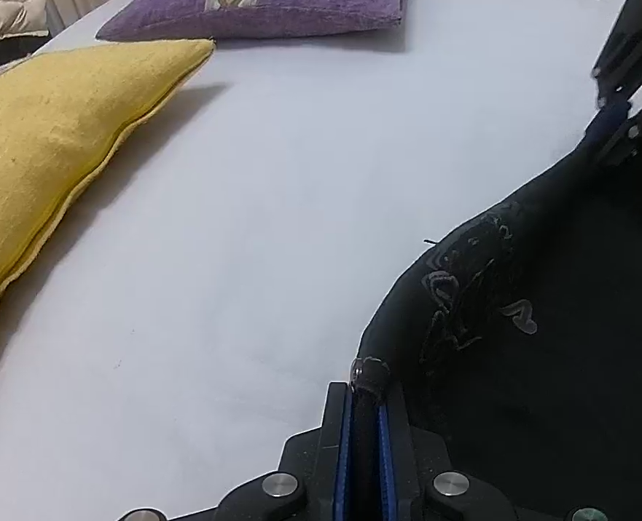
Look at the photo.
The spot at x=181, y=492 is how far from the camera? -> Depth: 18.3 cm.
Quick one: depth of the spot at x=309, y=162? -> Approximately 32.6 cm.
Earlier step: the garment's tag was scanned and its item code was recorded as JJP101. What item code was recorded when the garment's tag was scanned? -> The recorded item code was JJP101.
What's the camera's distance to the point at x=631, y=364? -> I'd say 16.4 cm.
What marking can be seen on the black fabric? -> It has a curling, swirly design in grey tones.
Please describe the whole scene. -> A gripper with black and blue jaws holds a piece of black fabric over a white, sheet-like surface. A yellow cushion and a purple cushion lie on the far side of the surface. Another gripper-like black part is visible at the upper right, also at the fabric.
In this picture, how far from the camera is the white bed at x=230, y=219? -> It's 29.9 cm away.
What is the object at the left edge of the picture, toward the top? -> A yellow cushion
